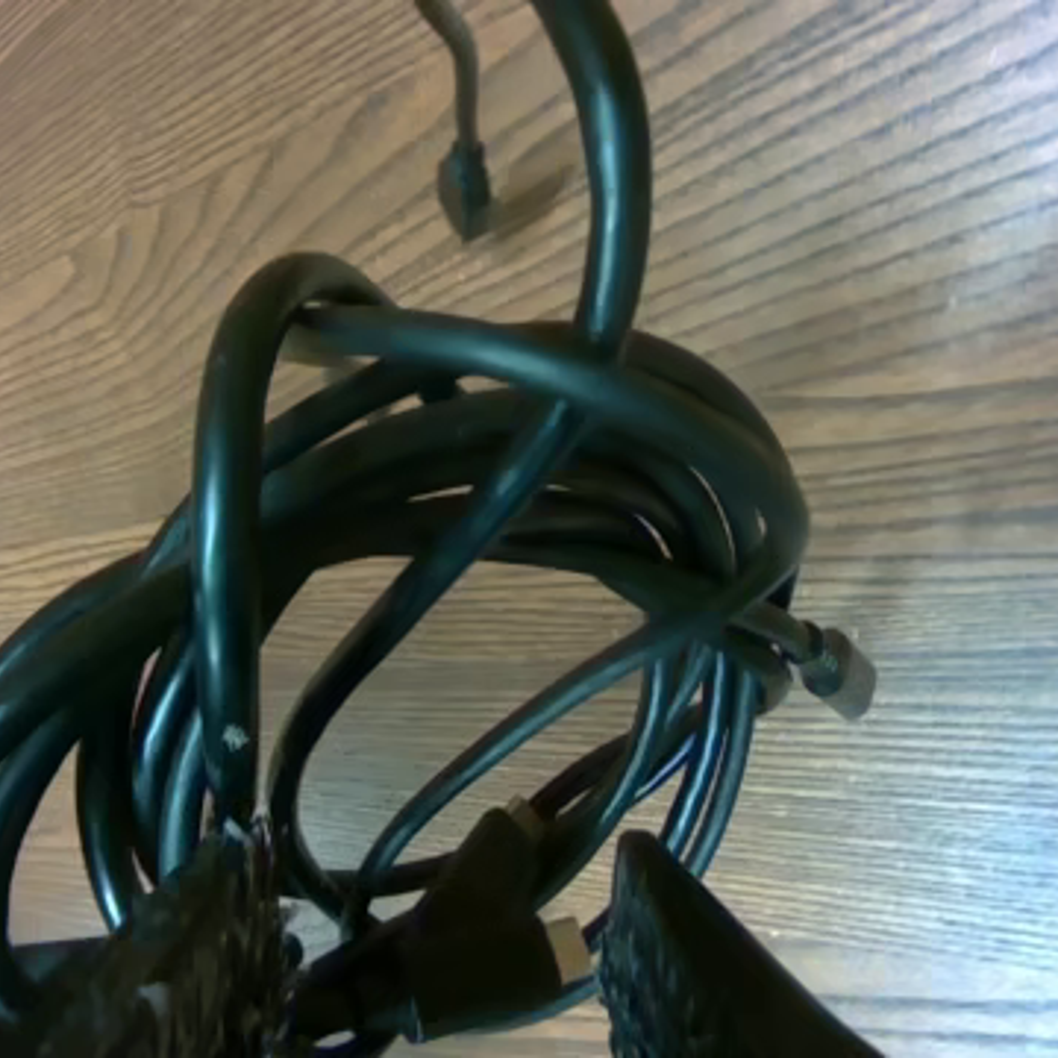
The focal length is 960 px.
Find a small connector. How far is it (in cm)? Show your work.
Pixel: (465, 192)
Opposite edges: (465, 145), (465, 239)
Size in the image = 239 - 145 = 94 px
Real size ~ 2.7 cm
Depth = focal length * real size / size in the image = 960 * 2.7 / 94 = 27.6 cm
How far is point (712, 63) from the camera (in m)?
0.243
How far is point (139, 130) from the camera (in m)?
0.371
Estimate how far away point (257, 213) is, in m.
0.345
